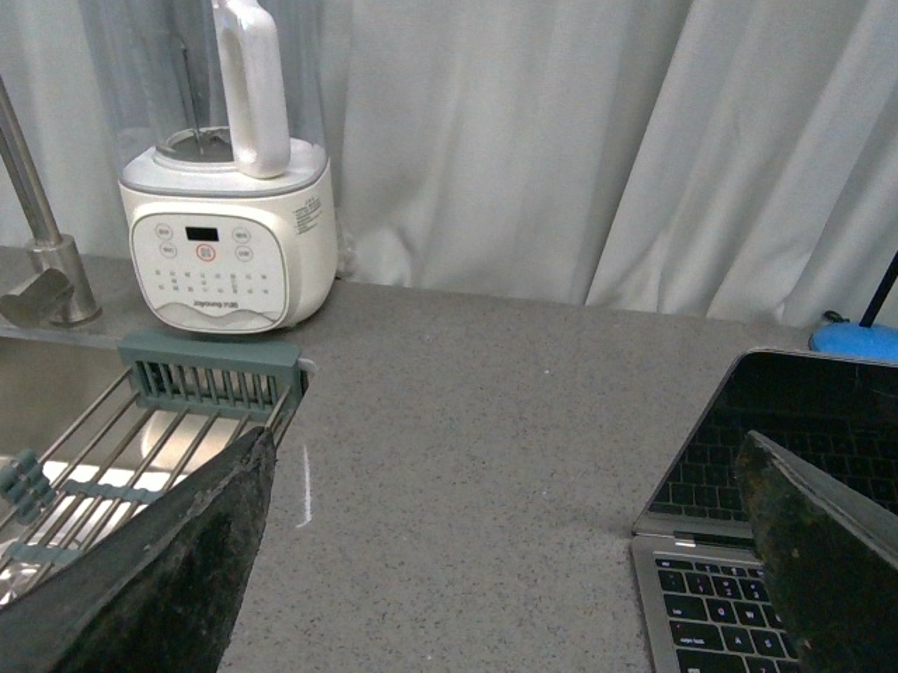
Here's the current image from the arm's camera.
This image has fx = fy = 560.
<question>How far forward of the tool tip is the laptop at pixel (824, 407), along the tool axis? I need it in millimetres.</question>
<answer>It's 168 millimetres.</answer>
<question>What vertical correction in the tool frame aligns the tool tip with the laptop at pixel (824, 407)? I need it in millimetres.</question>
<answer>The gripper should go 116 millimetres down.</answer>
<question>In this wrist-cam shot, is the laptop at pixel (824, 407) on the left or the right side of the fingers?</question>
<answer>right</answer>
